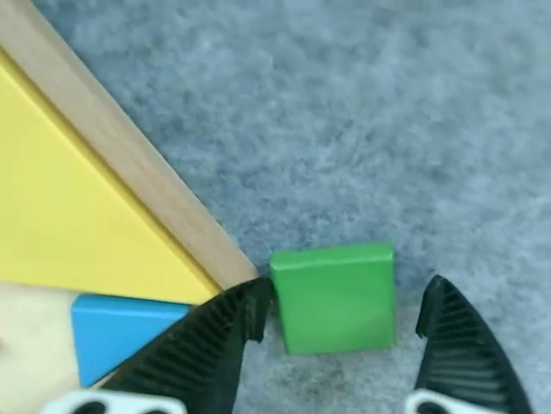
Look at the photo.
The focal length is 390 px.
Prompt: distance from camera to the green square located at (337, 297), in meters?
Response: 0.116

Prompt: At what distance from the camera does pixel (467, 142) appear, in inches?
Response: 4.0

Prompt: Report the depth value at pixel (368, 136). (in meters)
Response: 0.102

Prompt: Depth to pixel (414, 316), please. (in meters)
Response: 0.126

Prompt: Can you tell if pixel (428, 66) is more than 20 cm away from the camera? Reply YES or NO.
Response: NO

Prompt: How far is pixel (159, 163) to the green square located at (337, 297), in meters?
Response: 0.064

